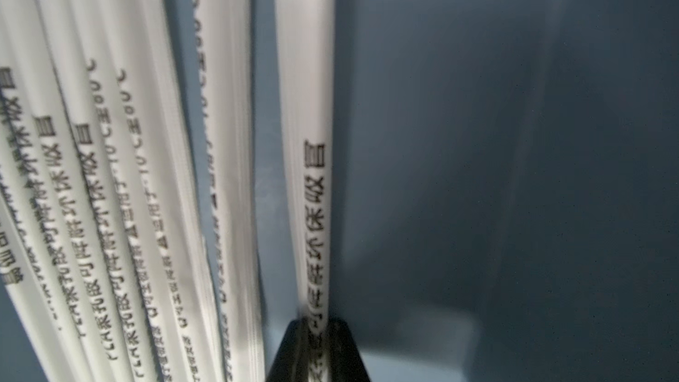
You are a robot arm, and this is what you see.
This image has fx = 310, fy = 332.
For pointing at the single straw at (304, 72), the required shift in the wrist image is up.
